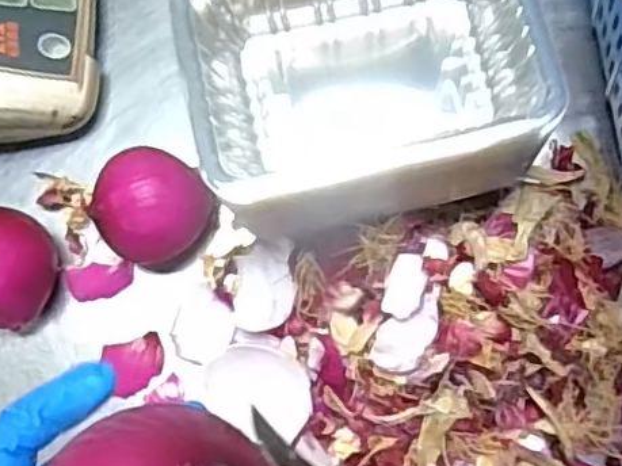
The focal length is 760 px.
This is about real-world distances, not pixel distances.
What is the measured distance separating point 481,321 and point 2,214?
29.3cm

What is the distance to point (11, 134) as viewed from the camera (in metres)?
0.501

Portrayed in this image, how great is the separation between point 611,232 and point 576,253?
0.039m

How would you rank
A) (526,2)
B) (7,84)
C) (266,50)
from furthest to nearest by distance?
(7,84) > (266,50) > (526,2)

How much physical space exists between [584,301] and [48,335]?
1.113 ft

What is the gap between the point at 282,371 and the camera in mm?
461

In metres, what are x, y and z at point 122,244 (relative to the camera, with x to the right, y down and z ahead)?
(-0.111, 0.006, 0.464)

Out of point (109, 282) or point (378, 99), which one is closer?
point (378, 99)

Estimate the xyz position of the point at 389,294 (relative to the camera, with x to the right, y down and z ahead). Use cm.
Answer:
(4.7, 3.6, 45.1)

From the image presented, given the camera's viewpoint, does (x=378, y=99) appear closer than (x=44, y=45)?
Yes

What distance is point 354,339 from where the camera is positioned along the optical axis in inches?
18.22

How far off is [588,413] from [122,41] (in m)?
0.401

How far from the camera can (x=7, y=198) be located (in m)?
0.528

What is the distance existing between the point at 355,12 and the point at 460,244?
0.495 ft

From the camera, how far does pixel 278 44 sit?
0.433m

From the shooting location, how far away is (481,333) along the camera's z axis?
45.0 cm

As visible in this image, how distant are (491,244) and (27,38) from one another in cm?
32.3

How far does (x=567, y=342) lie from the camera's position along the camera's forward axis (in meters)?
0.448

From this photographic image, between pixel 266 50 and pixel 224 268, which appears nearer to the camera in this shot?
pixel 266 50

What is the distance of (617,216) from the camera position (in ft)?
1.524

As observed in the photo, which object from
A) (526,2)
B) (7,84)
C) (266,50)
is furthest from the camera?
(7,84)

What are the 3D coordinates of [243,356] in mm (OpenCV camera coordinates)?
(-39, 73, 462)

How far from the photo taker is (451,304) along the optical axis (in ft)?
1.470
